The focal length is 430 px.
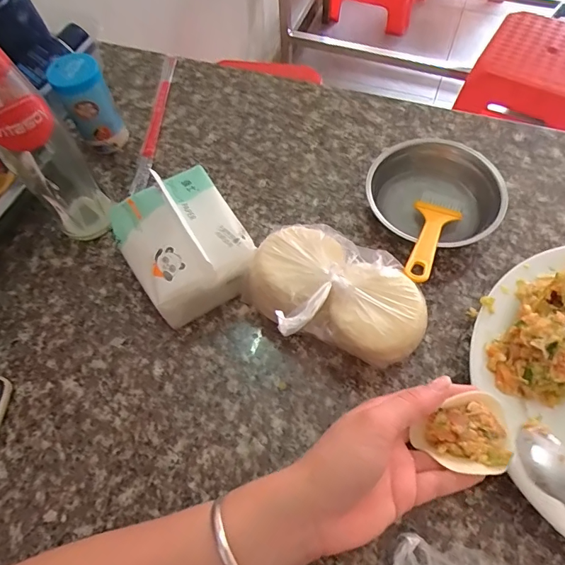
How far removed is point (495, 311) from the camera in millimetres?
342

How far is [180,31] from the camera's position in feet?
2.982

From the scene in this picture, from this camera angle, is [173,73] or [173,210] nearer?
[173,210]

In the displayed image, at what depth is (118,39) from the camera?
657 millimetres

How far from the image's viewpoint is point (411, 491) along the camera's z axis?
26.9 centimetres

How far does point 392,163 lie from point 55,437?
1.226 ft

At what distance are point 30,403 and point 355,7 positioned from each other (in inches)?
75.53

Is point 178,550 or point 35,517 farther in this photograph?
point 35,517

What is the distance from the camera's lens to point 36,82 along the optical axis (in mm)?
472

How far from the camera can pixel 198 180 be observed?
0.383 meters

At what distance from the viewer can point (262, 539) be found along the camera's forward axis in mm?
227

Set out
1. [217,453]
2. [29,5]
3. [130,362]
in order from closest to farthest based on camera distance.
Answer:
[217,453] → [130,362] → [29,5]

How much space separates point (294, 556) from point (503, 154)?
0.424 m

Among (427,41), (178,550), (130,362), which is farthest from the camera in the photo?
(427,41)

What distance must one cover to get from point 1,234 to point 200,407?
266 mm

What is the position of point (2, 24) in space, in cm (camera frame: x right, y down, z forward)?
(-30.1, -27.7, 46.0)

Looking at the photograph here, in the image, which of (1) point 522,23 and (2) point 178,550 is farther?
(1) point 522,23

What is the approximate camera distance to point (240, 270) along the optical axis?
353 mm

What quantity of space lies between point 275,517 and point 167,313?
17.7cm

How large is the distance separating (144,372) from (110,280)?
98 mm

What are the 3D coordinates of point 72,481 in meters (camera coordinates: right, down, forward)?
(-0.158, 0.149, 0.321)

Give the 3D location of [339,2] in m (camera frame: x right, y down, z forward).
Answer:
(0.231, -1.135, 1.733)

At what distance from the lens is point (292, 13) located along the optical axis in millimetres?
1397
